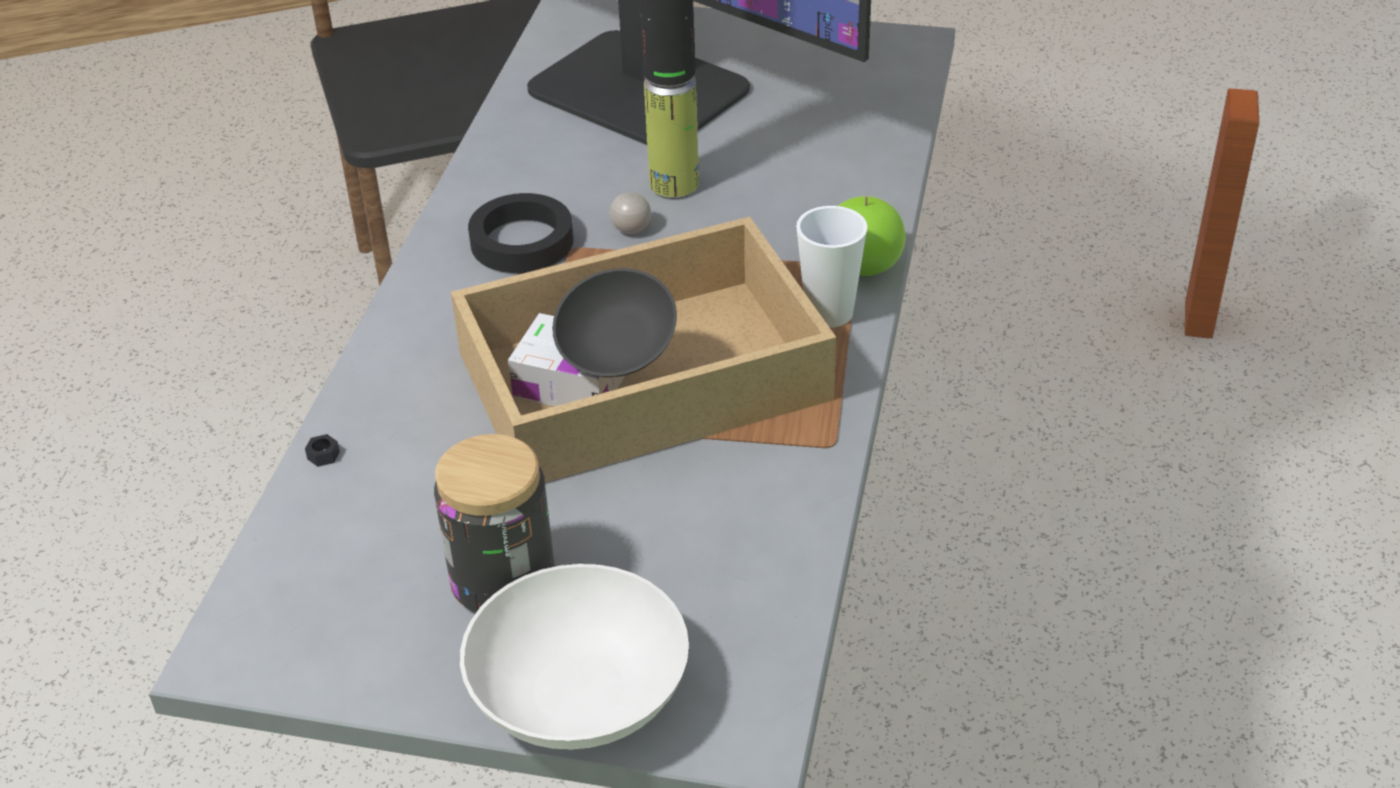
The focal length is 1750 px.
- Checking: how far is the cup at [831, 260] from my camera right now? In centimeters, please. No need to be exact.
- 162 cm
- Tell me by how much the ball at [630, 213] is farther from the camera than the bowl at [574, 655]. In centimeters, please. No need to be exact.
- 40 cm
- Distance of the point at [1276, 541] from camera < 460 cm? Answer yes or no.
- yes
- Say whether the can at [672, 139] is located less than 300 cm from the camera that shot this. Answer yes or no.
- yes
- Estimate depth: the point at [1215, 515]. In centimeters, please. No need to be exact.
- 273 cm
- Depth to the point at [13, 618], please. In centimeters, please. No need to be exact.
- 263 cm
- Please tell me the depth of the point at [913, 273] as seen from the camera. In centimeters, please. No need to be exact.
- 321 cm
- Compared with the point at [268, 397], is the point at [674, 348] farther from the camera? Answer yes or no.
- no
